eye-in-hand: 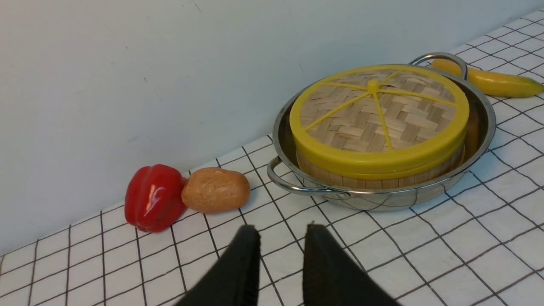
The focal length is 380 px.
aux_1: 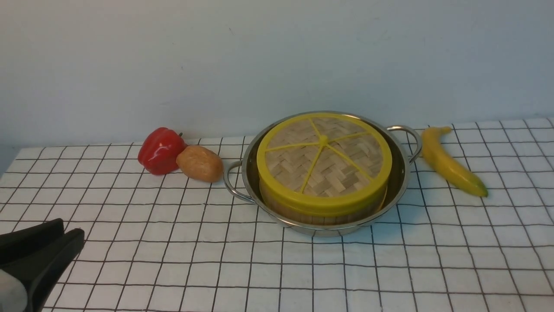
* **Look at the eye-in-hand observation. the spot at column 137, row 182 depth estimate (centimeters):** 51
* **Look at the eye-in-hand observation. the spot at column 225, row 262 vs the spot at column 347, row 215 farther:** spot at column 347, row 215
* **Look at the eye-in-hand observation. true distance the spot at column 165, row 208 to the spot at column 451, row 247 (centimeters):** 35
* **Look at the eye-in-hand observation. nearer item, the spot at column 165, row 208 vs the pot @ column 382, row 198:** pot @ column 382, row 198
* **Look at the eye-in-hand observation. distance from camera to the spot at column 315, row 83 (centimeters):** 58
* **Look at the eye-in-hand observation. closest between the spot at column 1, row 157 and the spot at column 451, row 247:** spot at column 451, row 247
